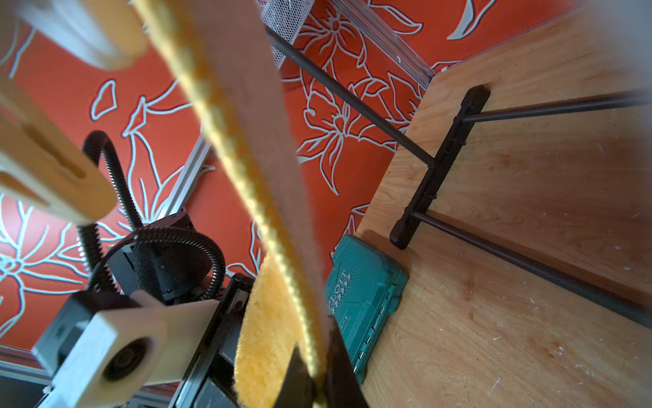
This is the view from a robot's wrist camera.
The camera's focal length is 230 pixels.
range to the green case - 38.9 centimeters
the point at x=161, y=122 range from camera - 50.5 centimeters
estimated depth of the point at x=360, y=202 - 67.3 centimeters
